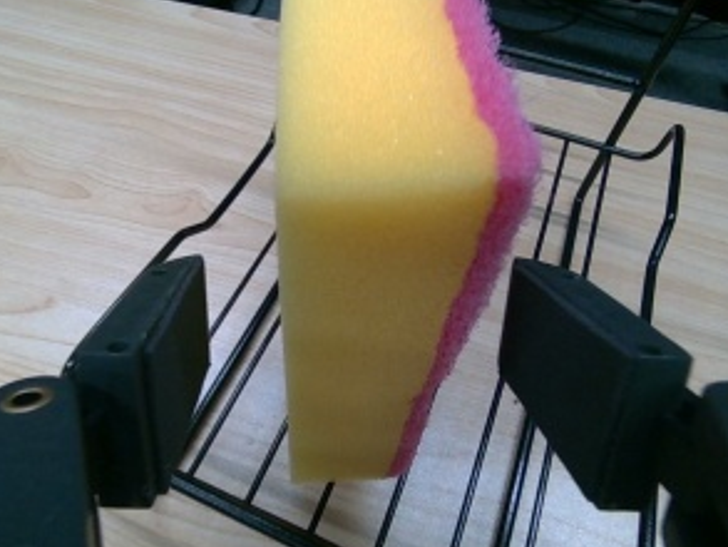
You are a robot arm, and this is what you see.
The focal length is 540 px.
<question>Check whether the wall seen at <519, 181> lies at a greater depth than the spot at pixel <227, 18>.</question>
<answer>can't see any wall</answer>
